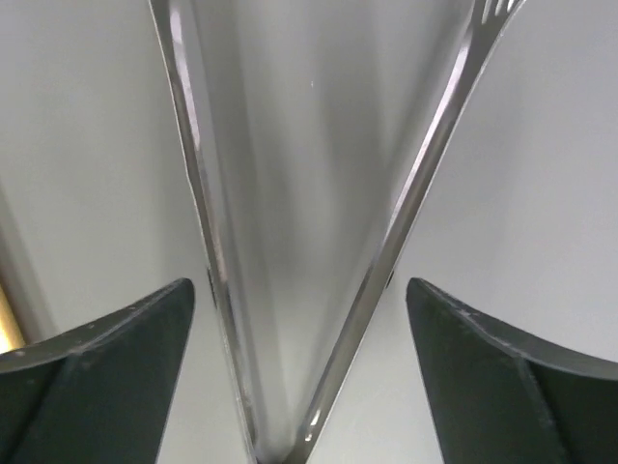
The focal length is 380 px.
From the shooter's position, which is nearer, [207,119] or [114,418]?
[114,418]

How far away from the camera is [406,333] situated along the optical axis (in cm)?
17.4

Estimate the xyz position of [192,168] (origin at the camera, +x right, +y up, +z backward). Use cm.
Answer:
(-4.6, 2.6, -14.9)

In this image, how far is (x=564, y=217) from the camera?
0.163m

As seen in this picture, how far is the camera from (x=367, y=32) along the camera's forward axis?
14.0 centimetres

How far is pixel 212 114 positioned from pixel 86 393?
104 millimetres

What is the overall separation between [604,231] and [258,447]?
0.192m

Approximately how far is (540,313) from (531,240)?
0.123 ft

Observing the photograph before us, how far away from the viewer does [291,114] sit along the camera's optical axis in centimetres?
14.6

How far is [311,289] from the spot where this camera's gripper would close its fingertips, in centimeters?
1.8

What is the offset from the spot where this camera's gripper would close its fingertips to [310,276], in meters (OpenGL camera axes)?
(0.004, 0.002, -0.015)

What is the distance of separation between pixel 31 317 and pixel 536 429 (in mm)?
187

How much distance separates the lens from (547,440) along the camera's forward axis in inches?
2.58

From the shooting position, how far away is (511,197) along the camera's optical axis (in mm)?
160

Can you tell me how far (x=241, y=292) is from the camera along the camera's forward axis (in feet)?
0.540

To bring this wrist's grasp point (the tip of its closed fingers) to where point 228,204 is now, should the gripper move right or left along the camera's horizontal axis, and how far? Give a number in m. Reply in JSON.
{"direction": "left", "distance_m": 0.029}

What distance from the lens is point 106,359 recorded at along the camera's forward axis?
8.4 centimetres

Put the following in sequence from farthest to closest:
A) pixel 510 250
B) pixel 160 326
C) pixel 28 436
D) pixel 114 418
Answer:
pixel 510 250
pixel 160 326
pixel 114 418
pixel 28 436

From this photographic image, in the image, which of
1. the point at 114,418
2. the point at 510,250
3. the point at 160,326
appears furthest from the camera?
the point at 510,250

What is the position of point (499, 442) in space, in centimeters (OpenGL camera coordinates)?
(4.1, -4.4, -8.0)

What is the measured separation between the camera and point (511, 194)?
0.159 meters

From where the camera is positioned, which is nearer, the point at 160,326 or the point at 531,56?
the point at 160,326

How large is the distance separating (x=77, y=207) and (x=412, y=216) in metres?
0.137

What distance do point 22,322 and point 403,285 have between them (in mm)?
167

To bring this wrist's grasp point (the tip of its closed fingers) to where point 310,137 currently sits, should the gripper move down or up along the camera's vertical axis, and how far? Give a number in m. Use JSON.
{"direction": "up", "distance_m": 0.058}

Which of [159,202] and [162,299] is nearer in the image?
[162,299]

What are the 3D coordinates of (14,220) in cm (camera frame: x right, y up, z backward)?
(-11.9, 0.6, -15.1)
